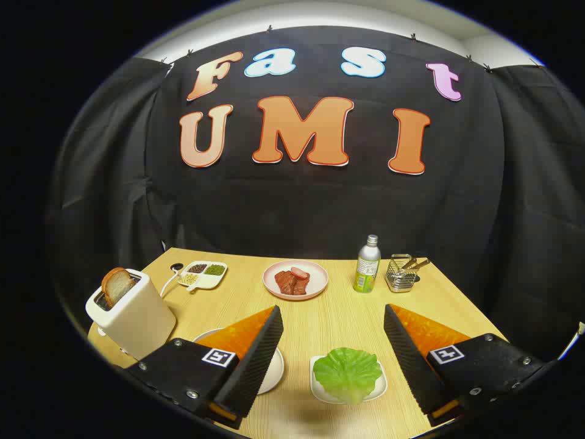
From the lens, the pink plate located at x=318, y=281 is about 24.4 inches away.
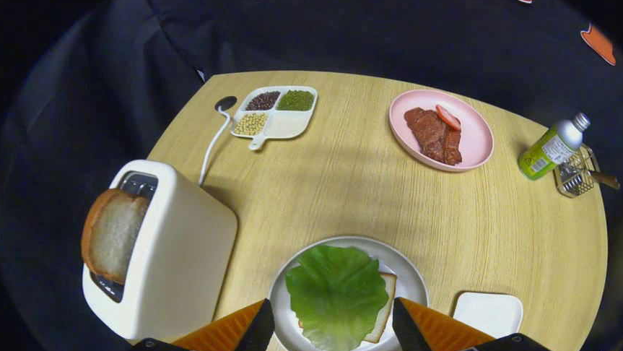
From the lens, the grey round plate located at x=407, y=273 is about 10.3 inches away.
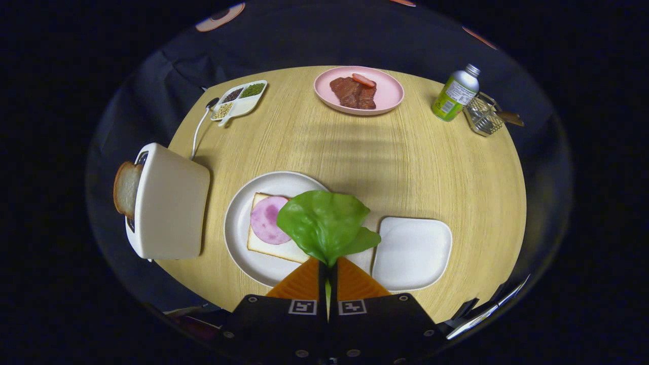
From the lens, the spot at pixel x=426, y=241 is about 9.2 inches away.
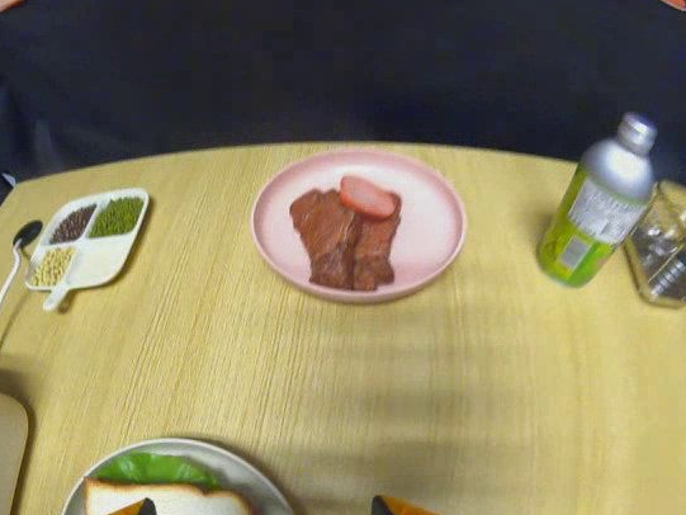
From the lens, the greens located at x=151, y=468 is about 10.0 inches away.
